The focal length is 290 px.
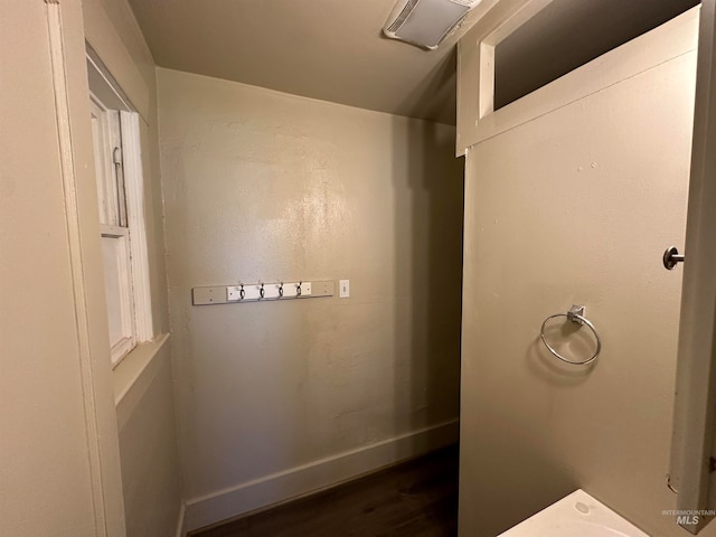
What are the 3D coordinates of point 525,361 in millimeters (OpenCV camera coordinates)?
(613, 342, 1060)

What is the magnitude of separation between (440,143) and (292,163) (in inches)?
42.9

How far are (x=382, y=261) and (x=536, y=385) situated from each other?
1140mm

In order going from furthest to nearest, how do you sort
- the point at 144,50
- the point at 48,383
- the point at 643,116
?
the point at 144,50
the point at 643,116
the point at 48,383

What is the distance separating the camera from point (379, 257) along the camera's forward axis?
1944 mm

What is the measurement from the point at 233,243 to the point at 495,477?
5.35ft

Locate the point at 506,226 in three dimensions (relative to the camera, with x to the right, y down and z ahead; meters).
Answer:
(0.57, -0.16, 1.11)

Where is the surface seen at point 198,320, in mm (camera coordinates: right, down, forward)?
(-844, 275, 1531)

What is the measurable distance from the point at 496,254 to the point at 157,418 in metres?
1.54

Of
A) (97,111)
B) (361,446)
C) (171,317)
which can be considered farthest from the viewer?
(361,446)

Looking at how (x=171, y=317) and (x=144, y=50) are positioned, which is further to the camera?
(x=171, y=317)

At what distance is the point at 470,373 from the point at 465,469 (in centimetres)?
46

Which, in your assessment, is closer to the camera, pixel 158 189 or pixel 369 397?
pixel 158 189

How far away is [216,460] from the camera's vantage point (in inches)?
62.8

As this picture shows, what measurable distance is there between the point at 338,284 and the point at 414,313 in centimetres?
63

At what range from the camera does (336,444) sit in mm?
1888

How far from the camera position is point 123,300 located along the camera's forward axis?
1.09m

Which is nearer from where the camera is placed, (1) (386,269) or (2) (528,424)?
(2) (528,424)

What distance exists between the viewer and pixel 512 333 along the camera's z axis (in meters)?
1.10

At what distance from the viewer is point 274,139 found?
1620mm

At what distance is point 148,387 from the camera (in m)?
1.08

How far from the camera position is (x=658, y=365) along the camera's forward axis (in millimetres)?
748

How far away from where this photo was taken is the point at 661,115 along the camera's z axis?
2.39ft
